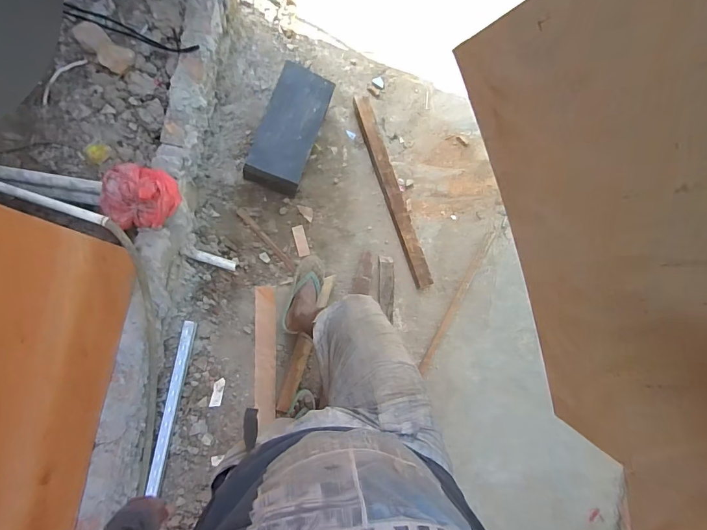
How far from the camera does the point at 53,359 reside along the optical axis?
0.903m

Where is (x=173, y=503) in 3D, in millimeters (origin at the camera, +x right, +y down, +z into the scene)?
(-586, 779, 1248)

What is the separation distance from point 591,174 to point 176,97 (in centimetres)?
119.8

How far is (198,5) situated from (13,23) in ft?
1.714

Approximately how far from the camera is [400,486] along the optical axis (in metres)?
0.377

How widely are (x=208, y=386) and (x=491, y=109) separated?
1.176 metres

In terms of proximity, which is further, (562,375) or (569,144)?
(562,375)

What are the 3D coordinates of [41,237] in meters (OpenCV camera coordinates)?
(-0.670, -0.057, 0.851)

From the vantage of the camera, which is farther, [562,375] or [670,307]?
[562,375]

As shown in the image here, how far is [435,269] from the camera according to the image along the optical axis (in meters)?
1.611

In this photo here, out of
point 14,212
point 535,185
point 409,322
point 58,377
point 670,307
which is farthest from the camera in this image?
point 409,322

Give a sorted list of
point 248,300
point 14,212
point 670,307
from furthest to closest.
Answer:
1. point 248,300
2. point 14,212
3. point 670,307

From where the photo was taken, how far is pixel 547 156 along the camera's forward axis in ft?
2.129

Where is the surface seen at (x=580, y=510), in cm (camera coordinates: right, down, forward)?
(83.5, 90.8, 143.5)

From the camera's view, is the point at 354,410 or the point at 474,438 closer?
the point at 354,410

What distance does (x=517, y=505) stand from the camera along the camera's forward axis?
1.446 meters

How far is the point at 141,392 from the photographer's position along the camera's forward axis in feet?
3.702

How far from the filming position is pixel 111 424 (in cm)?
107.6

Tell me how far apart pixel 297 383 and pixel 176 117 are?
958mm

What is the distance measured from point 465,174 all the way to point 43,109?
152.0 centimetres

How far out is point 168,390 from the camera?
125.6 centimetres

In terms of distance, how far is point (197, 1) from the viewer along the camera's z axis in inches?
53.45

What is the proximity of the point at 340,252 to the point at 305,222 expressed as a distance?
0.581 ft
